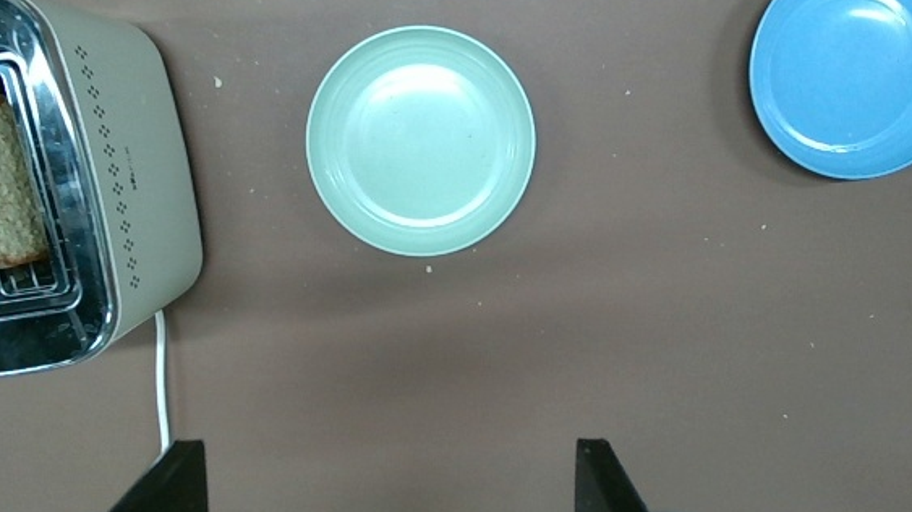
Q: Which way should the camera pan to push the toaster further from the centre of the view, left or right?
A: Right.
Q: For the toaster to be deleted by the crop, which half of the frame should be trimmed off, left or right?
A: Left.
